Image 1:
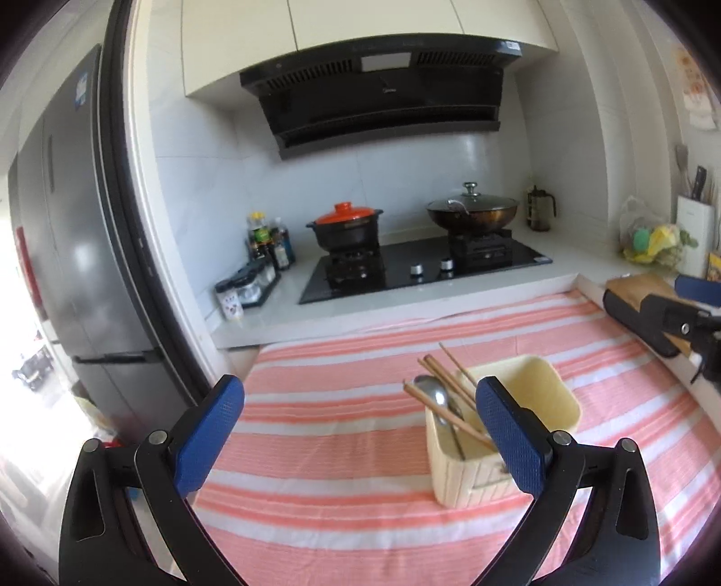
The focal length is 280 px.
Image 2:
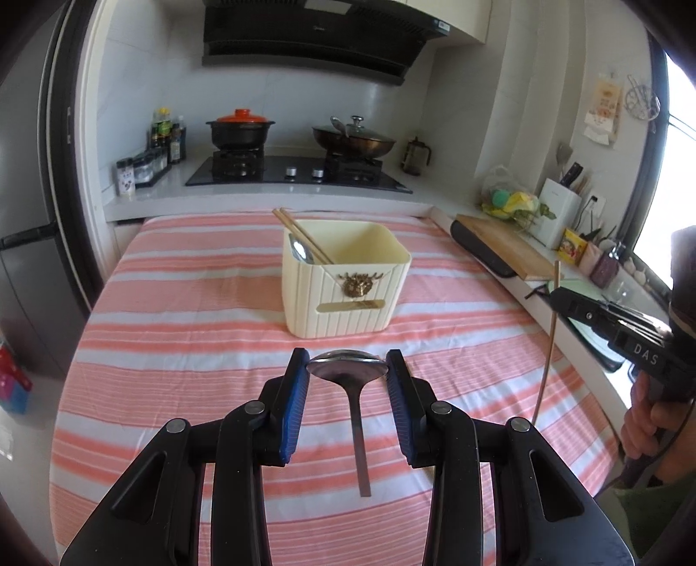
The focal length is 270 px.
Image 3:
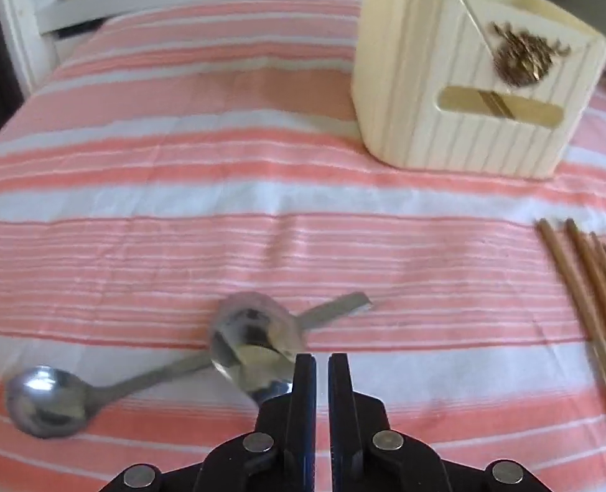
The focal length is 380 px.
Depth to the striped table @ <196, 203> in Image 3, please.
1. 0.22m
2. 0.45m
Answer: 1
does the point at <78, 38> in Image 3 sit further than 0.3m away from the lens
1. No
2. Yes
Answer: 2
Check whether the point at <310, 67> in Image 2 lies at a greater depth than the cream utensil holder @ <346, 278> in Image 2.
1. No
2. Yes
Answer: 2
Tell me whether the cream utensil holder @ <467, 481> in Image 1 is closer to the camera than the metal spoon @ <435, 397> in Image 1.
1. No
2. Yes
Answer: 2
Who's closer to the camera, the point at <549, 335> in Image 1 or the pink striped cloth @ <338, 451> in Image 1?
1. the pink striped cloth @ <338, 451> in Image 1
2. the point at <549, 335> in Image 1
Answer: 1
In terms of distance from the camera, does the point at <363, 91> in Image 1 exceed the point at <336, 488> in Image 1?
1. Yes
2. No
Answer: 1
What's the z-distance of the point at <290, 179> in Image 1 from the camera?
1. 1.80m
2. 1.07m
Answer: 2
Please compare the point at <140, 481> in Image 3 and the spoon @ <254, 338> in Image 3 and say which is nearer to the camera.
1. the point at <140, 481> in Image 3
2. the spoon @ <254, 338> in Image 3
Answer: 1
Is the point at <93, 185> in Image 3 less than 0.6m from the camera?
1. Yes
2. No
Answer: 1
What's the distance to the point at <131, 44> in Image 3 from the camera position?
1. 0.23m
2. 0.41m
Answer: 2
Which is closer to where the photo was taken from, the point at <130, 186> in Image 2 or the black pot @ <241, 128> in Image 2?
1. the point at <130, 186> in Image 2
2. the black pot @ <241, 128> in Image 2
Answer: 1
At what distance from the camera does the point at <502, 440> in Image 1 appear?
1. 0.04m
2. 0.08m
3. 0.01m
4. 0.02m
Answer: 2
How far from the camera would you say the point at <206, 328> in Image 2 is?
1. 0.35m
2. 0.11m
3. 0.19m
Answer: 1
